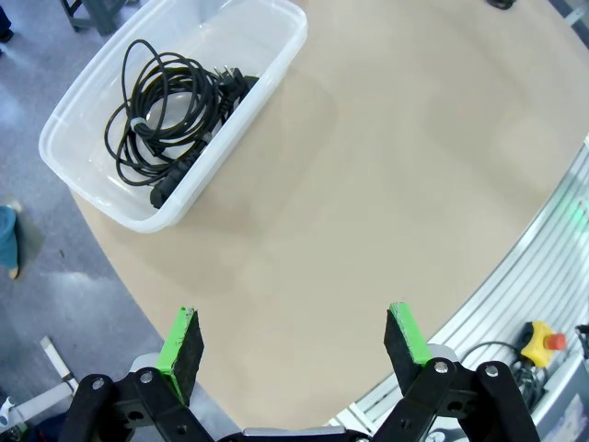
### Has the spot at [183, 69] got more than 20 centimetres of space between it and the camera?
Yes

### Work out how far the spot at [238, 376] is from the spot at [407, 215].
31.7 centimetres

### Quick one: the spot at [496, 102] or the spot at [314, 305], which is farther out from the camera?
The spot at [496, 102]

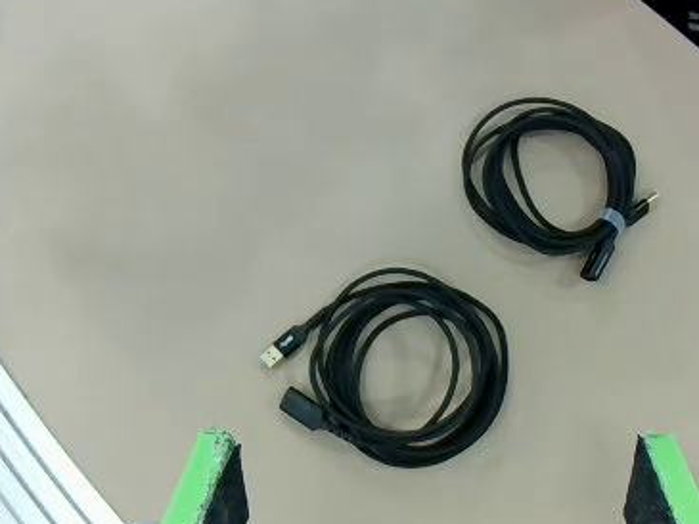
### Has the spot at [136, 157] got more than 34 centimetres of space between it and the camera?
Yes

### Work out how far the spot at [631, 435] is from the spot at [661, 251].
14.2 centimetres

### Quick one: the spot at [661, 251] or the spot at [338, 2], which is farther out from the camera?
The spot at [338, 2]

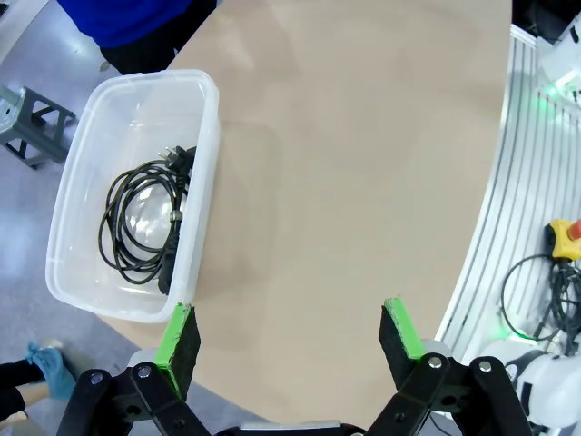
### Has the spot at [130, 400] got more than 6.3 centimetres of space between it and the camera?
Yes

### Work out how far the spot at [492, 55] is from the spot at [174, 104].
61.0 centimetres

### Quick one: the spot at [492, 393] or the spot at [152, 99], which is farther out from the camera?
The spot at [152, 99]

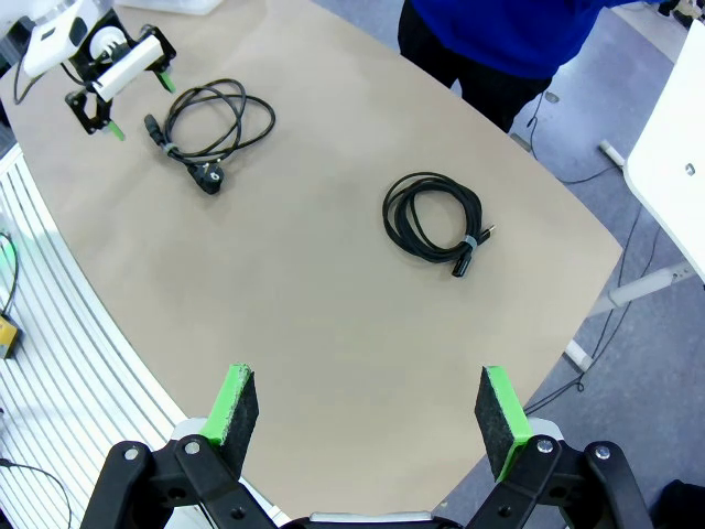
### Has the spot at [519, 190] got more than 76 centimetres of space between it and the camera?
No

### Work out how far the spot at [271, 130] is from the spot at [392, 189].
19.8 centimetres

### Quick one: the spot at [109, 262] or the spot at [80, 392], which is farther out from the camera?
The spot at [80, 392]

